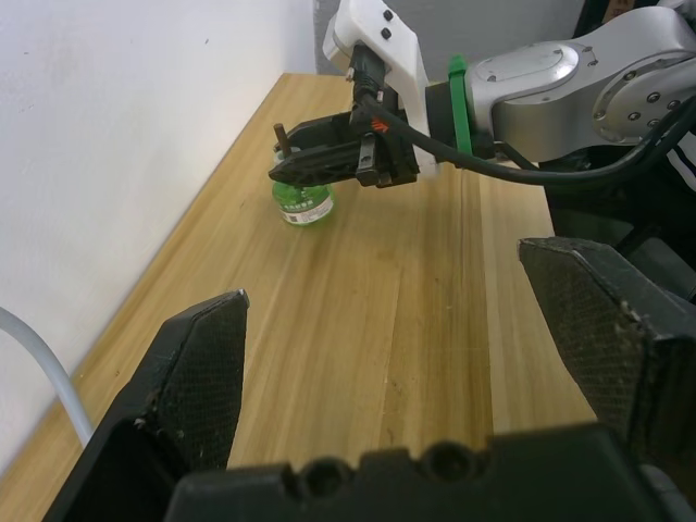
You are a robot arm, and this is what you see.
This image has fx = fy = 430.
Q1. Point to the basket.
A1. no basket in view

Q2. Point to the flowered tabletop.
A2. can't see any flowered tabletop

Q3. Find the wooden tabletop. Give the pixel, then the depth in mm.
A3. [370, 326], 290 mm

